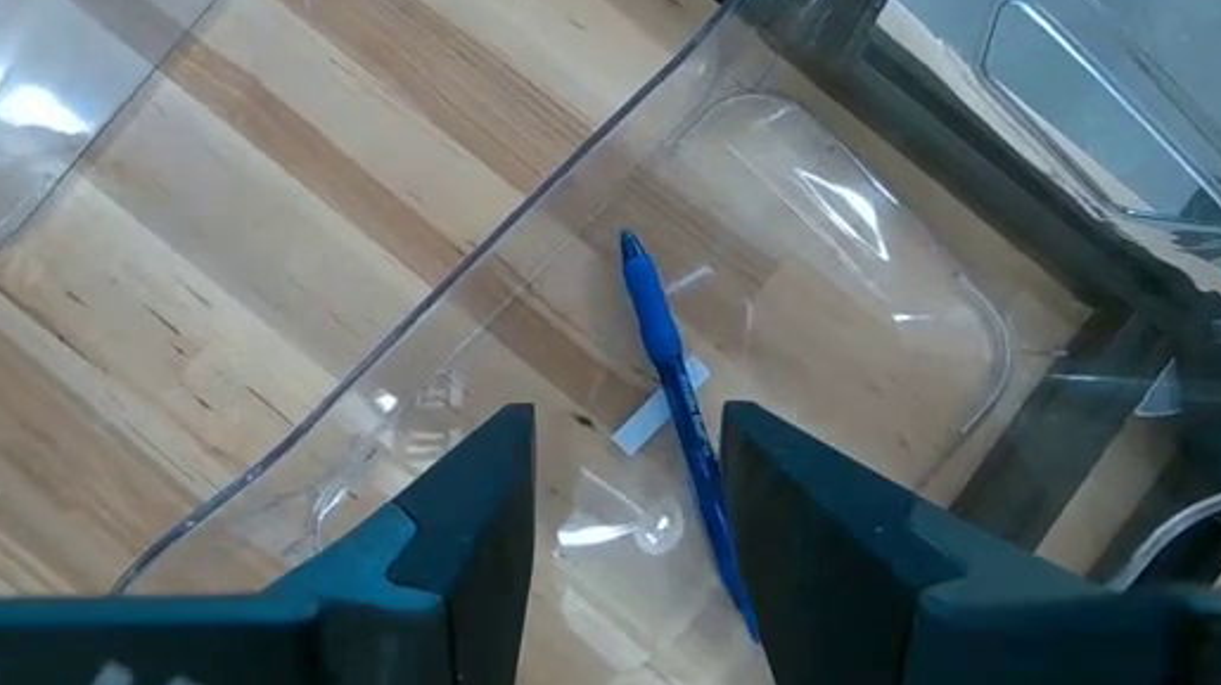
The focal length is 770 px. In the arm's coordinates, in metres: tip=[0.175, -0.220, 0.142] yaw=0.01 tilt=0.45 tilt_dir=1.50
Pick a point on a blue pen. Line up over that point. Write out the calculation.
Blue pen: at (674, 401)
Spot straight below the gripper: (578, 396)
Error right in the picture ~ 0.032 m
Error up in the picture ~ -0.001 m
Picture right, in the arm's axes = (cos(yaw), sin(yaw)) = (cos(0.01), sin(0.01)) = (1.000, 0.010)
Picture up, in the arm's axes = (-sin(yaw), cos(yaw)) = (-0.010, 1.000)
Move = error right * picture right + error up * picture up = 0.032 * (1.000, 0.010) + (-0.001) * (-0.010, 1.000) = (0.032, -0.001) m
Target = tip + move = (0.175, -0.220) + (0.032, -0.001) = (0.207, -0.221) m
Length of the move = sqrt(0.032**2 + (-0.001)**2) = 0.032 m
Lined up before moving (within 0.02 m)? 0.032 >= 0.02, so no
